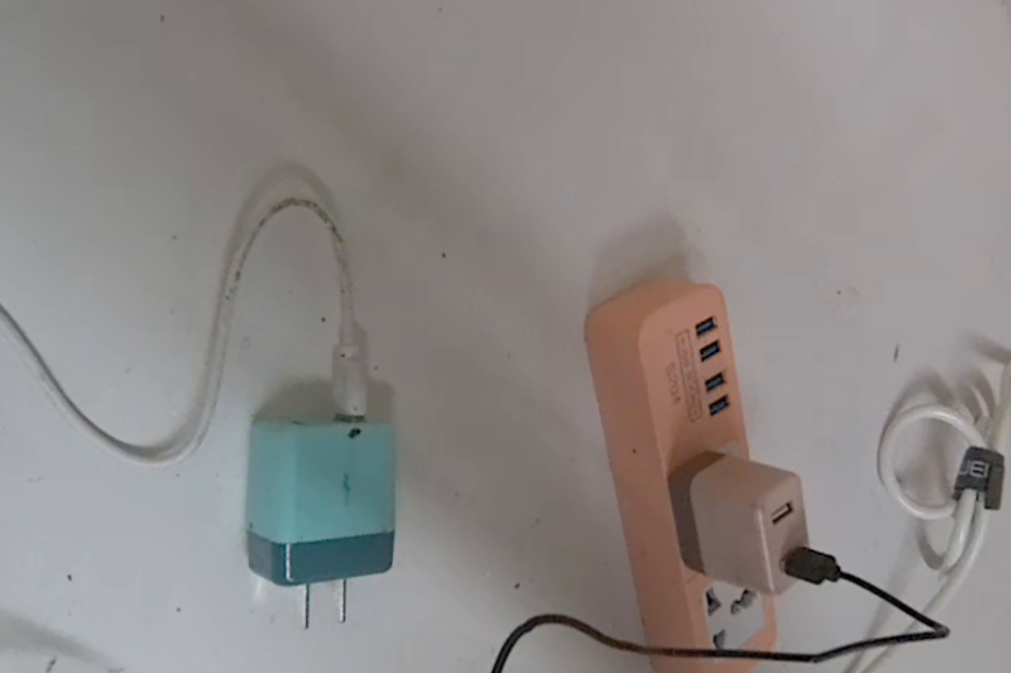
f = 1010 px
Operator: Would the teal charger at (320, 465) be too wide to fit between fingers spread 100 mm apart? Format: JSON
Robot: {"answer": false}
Operator: Give the horizontal direction the teal charger at (320, 465) has to move in to be centred in the image. Format: JSON
Robot: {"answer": "right"}
